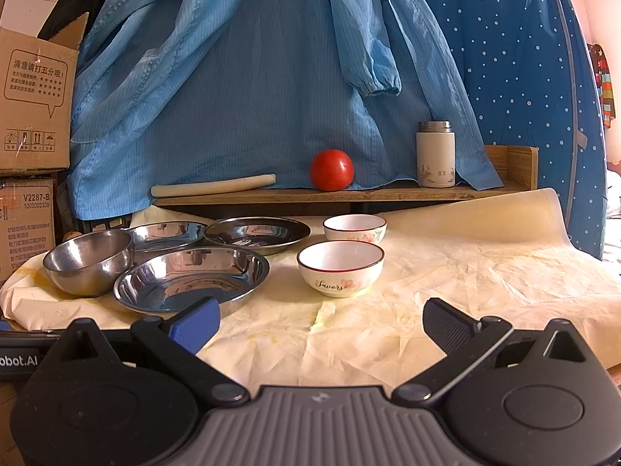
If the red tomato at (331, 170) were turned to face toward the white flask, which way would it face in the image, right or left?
right
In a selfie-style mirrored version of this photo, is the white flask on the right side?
no
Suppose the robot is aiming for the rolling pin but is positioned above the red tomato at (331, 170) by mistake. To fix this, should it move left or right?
left
